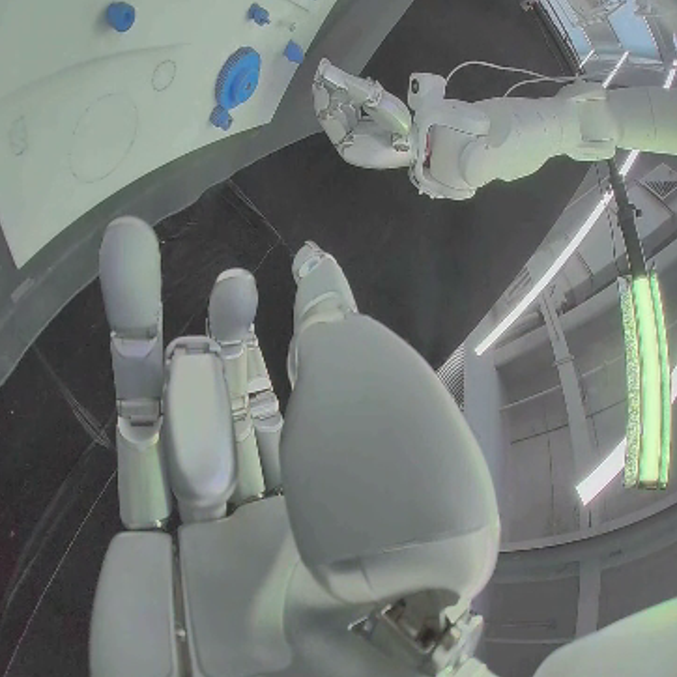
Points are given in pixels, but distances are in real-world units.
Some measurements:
The distance separating the spot at [178, 98] and the spot at [412, 303] is roughly 1.140 meters.
Of the two, the spot at [412, 303] and the spot at [178, 98], the one nearest the camera is the spot at [178, 98].
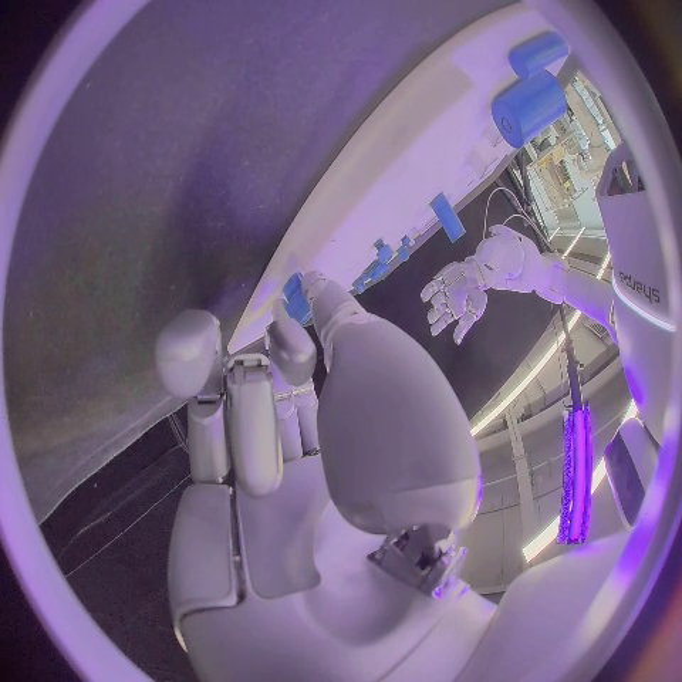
The distance separating the spot at [310, 192] and the spot at [272, 229] is roughly 0.023 meters.
Of the two, the spot at [384, 215] and the spot at [471, 397], the one nearest the camera is the spot at [384, 215].
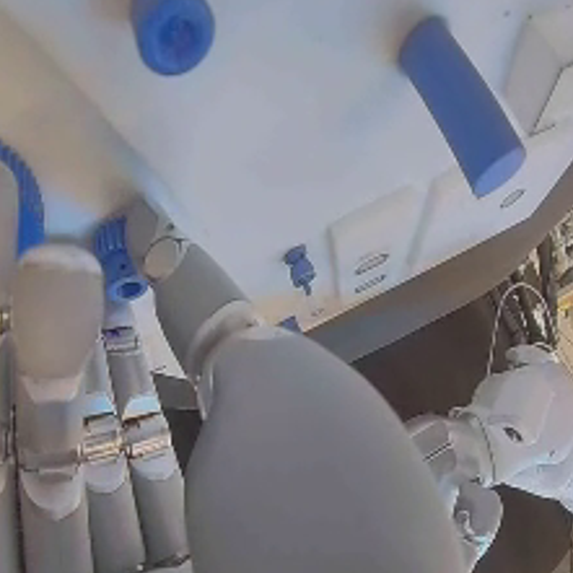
The distance separating the spot at [167, 154] and the spot at [281, 123] is roughly 0.035 meters.
Of the two, the spot at [102, 164] and the spot at [200, 216], the one nearest the camera is the spot at [102, 164].
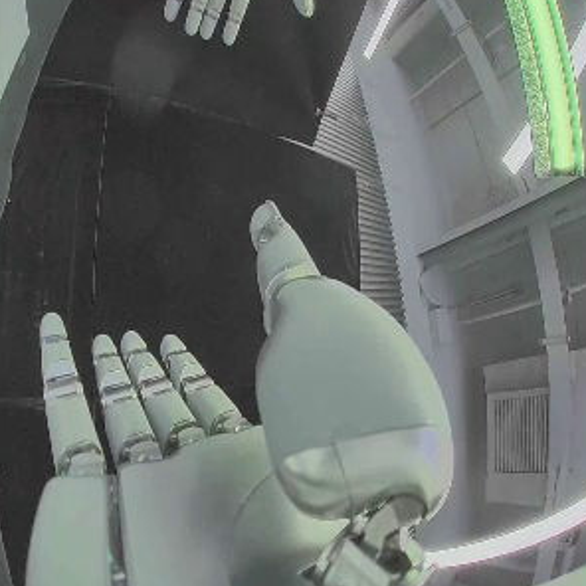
The distance separating the spot at [293, 36] and the spot at [68, 200] is roughly 0.991 meters.
Of the two, the spot at [151, 46] and the spot at [36, 345], the one nearest the camera is the spot at [36, 345].
